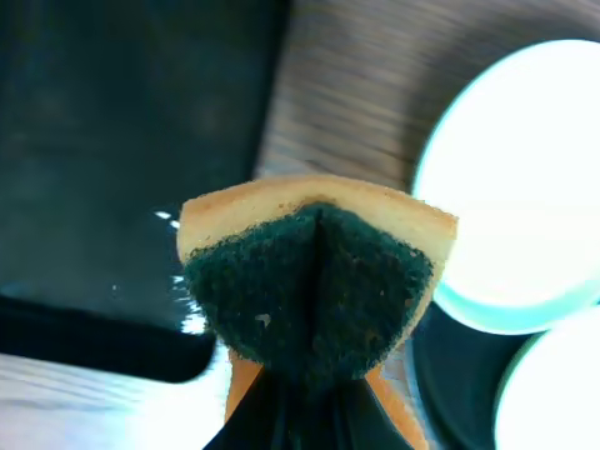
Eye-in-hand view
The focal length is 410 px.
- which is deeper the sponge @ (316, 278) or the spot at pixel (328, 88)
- The more distant is the spot at pixel (328, 88).
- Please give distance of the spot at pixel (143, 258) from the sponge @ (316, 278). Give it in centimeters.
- It comes to 23 cm.
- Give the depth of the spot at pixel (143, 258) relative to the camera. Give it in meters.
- Somewhere near 0.28 m.
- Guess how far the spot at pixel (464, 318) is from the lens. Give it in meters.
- Looks like 0.26 m.
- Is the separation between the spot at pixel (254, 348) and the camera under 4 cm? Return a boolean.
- false
